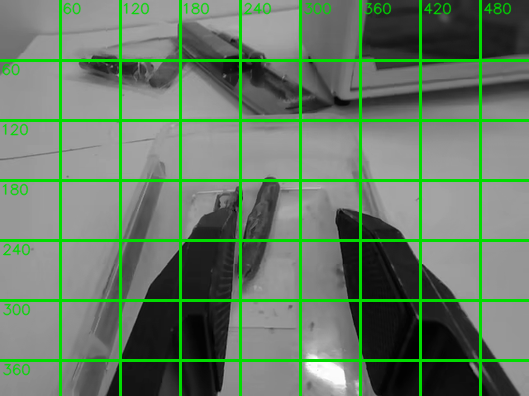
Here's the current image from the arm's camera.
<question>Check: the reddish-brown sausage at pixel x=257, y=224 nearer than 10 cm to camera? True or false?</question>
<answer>false</answer>
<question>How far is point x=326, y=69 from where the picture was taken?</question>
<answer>roughly 35.2 cm</answer>
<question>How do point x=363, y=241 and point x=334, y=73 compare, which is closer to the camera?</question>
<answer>point x=363, y=241</answer>
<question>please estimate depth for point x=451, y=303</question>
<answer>roughly 6.0 cm</answer>
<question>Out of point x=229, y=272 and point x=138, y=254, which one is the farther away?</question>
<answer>point x=138, y=254</answer>
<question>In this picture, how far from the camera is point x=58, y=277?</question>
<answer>roughly 21.6 cm</answer>
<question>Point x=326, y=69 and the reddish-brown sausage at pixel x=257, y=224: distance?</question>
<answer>roughly 21.7 cm</answer>
